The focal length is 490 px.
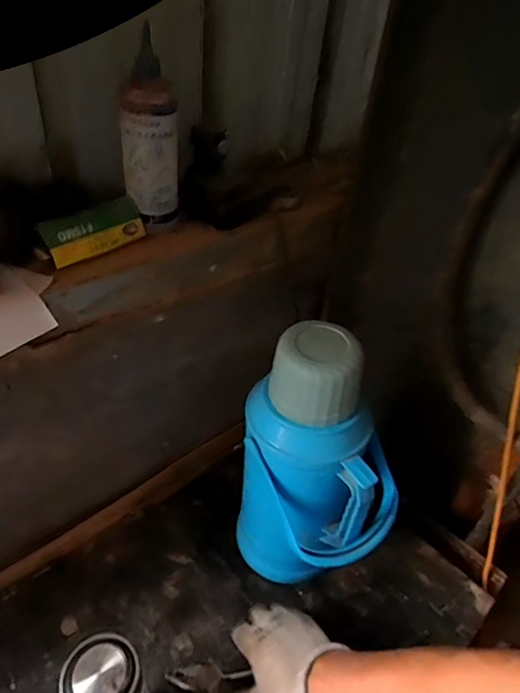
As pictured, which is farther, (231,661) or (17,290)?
(231,661)

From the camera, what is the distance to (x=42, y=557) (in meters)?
0.698

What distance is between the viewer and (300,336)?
0.510m

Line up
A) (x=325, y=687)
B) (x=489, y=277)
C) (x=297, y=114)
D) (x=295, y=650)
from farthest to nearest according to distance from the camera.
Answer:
(x=297, y=114)
(x=489, y=277)
(x=295, y=650)
(x=325, y=687)

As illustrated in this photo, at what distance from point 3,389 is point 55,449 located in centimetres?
13.9

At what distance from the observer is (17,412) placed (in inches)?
21.44

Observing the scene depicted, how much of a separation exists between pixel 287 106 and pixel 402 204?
9.75 inches

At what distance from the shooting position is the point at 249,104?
2.291ft

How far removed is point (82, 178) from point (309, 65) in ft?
1.267

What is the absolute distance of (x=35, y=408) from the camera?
21.88 inches

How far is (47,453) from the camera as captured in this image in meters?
0.618

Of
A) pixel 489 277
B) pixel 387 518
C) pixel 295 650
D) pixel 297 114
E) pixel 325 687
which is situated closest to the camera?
pixel 325 687

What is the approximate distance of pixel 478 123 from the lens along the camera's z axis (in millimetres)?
579

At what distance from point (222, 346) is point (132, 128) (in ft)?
1.033

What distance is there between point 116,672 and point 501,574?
0.559 meters

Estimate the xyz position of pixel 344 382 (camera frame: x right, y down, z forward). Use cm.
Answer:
(8.5, 3.6, 48.8)

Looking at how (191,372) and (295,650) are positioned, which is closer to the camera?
(295,650)

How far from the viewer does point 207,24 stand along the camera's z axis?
1.992 ft

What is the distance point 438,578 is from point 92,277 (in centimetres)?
62.3

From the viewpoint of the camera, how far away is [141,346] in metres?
0.617

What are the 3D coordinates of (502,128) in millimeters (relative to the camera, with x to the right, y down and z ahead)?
(278, -250, 557)

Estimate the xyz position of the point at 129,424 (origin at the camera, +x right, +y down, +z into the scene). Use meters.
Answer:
(-0.184, 0.110, 0.686)

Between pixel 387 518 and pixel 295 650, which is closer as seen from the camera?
pixel 295 650
